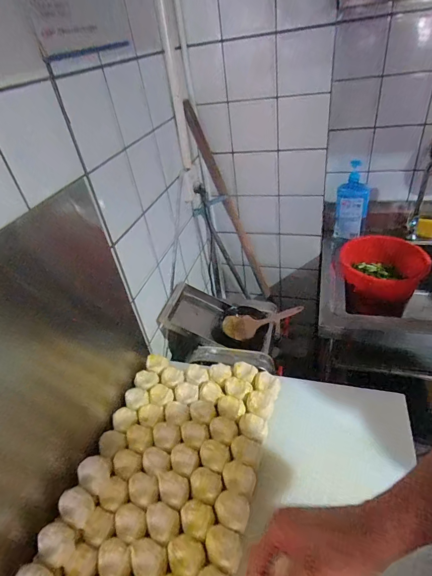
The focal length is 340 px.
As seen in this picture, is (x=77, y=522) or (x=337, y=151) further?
(x=337, y=151)

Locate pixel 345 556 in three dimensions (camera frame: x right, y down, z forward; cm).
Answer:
(10.4, 21.5, 26.8)

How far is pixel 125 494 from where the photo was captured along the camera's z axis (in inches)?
23.34

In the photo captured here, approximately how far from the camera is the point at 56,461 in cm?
63.0

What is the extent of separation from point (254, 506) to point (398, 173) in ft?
3.894

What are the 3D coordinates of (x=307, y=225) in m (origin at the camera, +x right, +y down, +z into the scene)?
(0.330, -0.227, 1.212)

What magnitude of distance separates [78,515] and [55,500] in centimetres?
5.0

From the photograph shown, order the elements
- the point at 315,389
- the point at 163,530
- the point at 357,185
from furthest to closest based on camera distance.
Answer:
1. the point at 357,185
2. the point at 315,389
3. the point at 163,530

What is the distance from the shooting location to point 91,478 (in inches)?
23.72

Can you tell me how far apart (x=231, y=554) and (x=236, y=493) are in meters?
0.084

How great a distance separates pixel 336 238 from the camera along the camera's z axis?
128.8 cm

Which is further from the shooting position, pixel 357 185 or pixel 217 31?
pixel 357 185

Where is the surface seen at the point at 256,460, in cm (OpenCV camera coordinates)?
(7.4, 32.0, 62.1)

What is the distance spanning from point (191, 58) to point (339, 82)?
54.1cm

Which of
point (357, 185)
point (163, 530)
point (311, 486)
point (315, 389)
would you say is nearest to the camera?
point (163, 530)

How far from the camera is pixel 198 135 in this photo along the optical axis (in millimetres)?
1030

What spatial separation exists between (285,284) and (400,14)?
0.918 metres

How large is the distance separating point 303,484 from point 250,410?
16.2cm

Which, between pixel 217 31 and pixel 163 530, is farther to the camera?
pixel 217 31

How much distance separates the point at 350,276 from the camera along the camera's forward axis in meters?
1.125

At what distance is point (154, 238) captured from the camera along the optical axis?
0.874 metres

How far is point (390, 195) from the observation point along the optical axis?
4.090 feet

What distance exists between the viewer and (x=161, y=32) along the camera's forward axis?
0.804m
